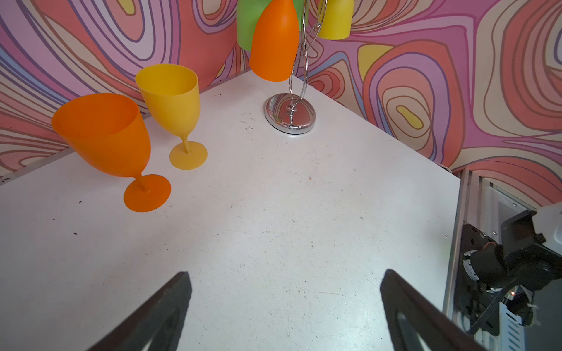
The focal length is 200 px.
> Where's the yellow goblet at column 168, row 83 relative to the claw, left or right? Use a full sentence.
From the hand's current position, the yellow goblet at column 168, row 83 is to the left.
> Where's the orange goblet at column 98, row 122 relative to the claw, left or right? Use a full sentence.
From the hand's current position, the orange goblet at column 98, row 122 is to the left.
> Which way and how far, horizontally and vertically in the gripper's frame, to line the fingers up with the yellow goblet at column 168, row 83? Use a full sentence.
The alignment correction needed for the yellow goblet at column 168, row 83 in the gripper's frame is 18.8 centimetres left and 6.5 centimetres up.
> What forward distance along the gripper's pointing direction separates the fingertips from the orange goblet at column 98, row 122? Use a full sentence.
Only counting the approach direction, the orange goblet at column 98, row 122 is forward of the fingertip plane by 20.7 centimetres.
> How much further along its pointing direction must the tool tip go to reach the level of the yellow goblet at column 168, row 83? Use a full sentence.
The gripper's remaining advance to be level with the yellow goblet at column 168, row 83 is 29.9 centimetres.
